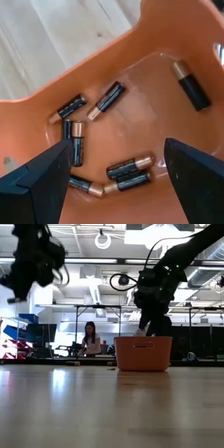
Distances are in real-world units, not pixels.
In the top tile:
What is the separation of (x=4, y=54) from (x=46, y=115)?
0.116m

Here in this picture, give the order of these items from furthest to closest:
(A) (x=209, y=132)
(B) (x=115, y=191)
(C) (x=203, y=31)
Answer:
(B) (x=115, y=191) → (A) (x=209, y=132) → (C) (x=203, y=31)

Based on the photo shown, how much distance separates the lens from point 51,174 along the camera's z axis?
72mm

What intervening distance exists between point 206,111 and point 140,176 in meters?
0.085

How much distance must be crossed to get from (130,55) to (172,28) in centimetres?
4.3

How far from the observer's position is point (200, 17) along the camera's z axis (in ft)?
0.421

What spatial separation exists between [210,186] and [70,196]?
0.193m

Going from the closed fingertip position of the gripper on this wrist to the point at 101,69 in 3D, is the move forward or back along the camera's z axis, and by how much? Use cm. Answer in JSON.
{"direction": "forward", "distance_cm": 8.2}

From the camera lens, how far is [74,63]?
23.2 cm

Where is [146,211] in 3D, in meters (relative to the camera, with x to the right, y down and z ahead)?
(0.031, 0.090, 0.183)

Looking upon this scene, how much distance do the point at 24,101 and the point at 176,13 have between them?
148mm

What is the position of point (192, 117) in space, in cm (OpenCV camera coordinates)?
(7.4, 0.5, 19.0)

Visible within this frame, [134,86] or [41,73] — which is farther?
[41,73]

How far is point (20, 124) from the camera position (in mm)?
202

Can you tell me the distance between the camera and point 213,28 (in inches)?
4.93

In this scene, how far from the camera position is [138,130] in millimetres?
207

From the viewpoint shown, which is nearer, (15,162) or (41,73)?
(15,162)

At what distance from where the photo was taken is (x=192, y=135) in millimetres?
190

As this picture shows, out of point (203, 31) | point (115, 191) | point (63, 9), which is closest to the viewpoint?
point (203, 31)

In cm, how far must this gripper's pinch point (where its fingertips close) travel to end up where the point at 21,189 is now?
6.2

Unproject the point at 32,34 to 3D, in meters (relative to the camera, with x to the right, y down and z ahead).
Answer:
(-0.101, -0.099, 0.251)

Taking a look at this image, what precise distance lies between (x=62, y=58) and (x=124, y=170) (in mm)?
145

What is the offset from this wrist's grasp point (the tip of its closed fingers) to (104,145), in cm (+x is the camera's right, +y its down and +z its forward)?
(-1.3, 1.7, 10.9)

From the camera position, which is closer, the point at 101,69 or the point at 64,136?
the point at 101,69

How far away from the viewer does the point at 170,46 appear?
18.8cm

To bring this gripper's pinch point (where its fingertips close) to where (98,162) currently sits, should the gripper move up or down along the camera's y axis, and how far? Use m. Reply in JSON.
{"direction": "down", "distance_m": 0.036}

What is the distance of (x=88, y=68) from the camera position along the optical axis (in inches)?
7.17
